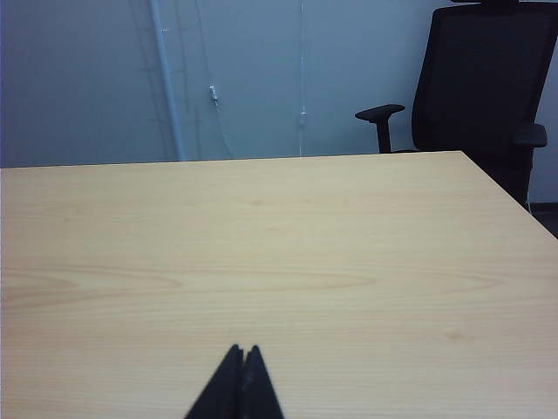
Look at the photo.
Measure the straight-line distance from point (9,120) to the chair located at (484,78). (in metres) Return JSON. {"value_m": 2.30}
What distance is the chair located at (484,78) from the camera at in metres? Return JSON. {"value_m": 1.67}
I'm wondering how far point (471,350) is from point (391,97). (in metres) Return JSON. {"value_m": 1.86}
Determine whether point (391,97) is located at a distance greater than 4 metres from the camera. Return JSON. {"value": false}
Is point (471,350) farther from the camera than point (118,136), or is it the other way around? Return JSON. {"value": "point (118,136)"}
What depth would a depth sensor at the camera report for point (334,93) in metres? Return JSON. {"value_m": 2.01}
